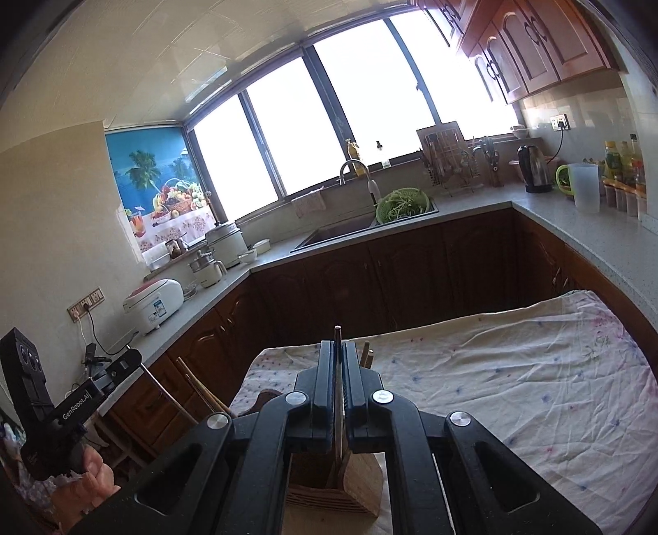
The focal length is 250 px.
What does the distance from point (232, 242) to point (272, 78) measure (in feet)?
4.539

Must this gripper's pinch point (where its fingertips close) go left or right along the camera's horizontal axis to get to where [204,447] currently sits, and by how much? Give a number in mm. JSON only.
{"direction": "left", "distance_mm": 37}

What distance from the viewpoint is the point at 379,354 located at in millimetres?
461

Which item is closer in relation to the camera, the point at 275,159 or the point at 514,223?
the point at 514,223

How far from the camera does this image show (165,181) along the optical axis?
5.276ft

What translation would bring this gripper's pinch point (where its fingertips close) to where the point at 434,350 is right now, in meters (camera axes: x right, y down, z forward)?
(0.175, 0.083, 0.283)

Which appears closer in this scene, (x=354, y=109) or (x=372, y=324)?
(x=372, y=324)

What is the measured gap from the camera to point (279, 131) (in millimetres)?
1723

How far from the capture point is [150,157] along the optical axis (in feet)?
4.769

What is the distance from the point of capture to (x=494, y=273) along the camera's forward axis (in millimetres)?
1033

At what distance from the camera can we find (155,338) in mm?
923

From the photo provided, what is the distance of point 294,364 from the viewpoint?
0.535m

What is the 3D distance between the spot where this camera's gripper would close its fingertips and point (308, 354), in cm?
43.2

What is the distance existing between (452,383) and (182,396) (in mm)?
1033

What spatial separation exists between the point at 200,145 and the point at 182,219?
0.802 metres

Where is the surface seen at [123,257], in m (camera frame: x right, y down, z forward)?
(-1.287, -0.151, 1.148)

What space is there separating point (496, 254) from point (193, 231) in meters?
2.120

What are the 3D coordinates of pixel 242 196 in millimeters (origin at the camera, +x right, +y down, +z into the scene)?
(-819, -769, 2063)

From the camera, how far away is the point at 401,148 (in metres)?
1.524

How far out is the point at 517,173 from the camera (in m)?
1.050

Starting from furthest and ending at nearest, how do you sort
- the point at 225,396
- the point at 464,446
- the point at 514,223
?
the point at 225,396, the point at 514,223, the point at 464,446

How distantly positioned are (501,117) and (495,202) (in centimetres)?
93.0

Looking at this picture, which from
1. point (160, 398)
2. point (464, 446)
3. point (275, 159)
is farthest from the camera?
point (275, 159)

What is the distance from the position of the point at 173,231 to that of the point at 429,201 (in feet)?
5.923

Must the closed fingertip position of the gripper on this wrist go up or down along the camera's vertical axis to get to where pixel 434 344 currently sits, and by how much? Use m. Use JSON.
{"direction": "down", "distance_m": 0.075}

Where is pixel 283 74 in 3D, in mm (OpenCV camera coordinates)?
(-398, -1637, 1470)

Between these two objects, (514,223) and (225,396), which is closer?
(514,223)
